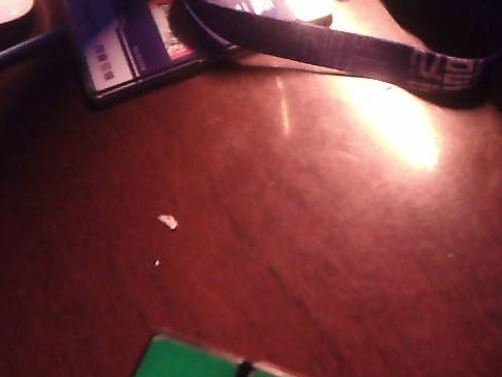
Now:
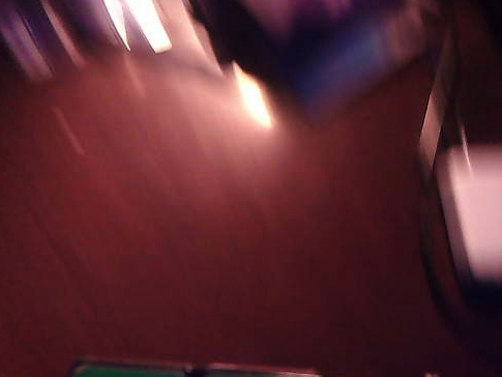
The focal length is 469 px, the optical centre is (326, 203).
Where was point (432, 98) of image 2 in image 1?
out of view
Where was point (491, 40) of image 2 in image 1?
out of view
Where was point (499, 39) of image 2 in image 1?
out of view
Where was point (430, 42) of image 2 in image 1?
out of view
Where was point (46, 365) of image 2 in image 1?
out of view
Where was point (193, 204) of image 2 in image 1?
[401, 370]
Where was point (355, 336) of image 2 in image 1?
out of view
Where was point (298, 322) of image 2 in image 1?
out of view
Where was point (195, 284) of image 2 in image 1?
out of view
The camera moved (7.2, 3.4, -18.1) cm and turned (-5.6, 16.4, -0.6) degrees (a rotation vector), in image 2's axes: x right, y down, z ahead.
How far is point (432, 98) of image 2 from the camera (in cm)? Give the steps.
In image 1: out of view, so can't triangulate
Depth by eye ≈ 39.9 cm
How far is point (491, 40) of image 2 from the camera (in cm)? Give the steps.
In image 1: out of view, so can't triangulate
Depth by eye ≈ 44.1 cm
